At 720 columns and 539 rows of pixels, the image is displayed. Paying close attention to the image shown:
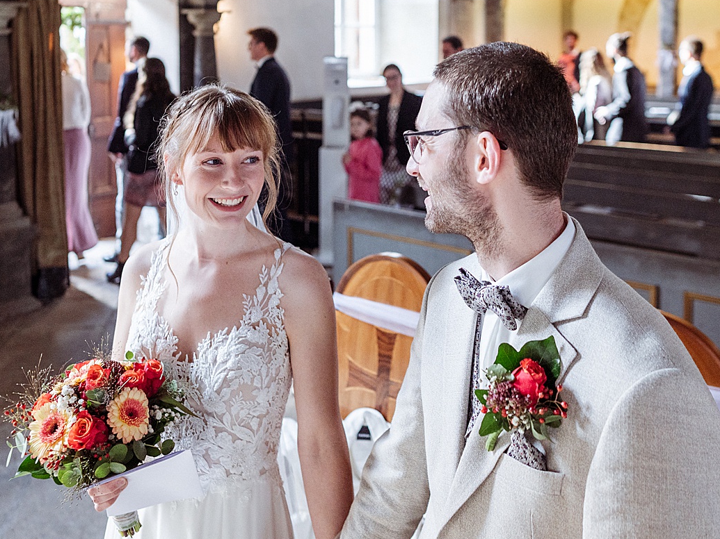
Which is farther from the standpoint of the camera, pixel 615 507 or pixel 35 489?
pixel 35 489

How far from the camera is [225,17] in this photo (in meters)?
9.27

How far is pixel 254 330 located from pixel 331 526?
1.53 ft

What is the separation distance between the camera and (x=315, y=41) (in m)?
10.6

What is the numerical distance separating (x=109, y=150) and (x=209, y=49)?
1.31m

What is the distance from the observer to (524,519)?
4.43ft

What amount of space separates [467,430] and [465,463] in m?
0.06

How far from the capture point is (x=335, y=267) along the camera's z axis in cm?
581

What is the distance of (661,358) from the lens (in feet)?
4.04

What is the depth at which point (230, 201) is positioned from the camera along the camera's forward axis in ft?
5.81

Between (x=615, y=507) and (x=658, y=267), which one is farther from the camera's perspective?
(x=658, y=267)

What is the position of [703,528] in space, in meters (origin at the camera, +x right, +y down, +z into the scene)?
(0.50, 0.38, 1.24)

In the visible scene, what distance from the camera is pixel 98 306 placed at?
262 inches

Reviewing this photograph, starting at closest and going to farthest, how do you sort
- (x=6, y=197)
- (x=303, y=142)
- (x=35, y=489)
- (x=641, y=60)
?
1. (x=35, y=489)
2. (x=6, y=197)
3. (x=303, y=142)
4. (x=641, y=60)

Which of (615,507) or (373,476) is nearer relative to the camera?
(615,507)

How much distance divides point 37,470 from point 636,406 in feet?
3.75

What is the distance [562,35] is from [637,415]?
15.0 m

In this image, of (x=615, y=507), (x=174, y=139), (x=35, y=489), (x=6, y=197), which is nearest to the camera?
(x=615, y=507)

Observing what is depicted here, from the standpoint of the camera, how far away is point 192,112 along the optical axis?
176 cm

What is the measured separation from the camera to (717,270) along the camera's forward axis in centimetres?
380

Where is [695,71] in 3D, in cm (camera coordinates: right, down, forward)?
(337, -199, 865)

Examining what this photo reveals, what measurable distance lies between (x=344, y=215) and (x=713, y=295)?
2508mm

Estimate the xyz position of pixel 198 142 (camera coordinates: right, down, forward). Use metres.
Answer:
(-0.33, -0.26, 1.73)
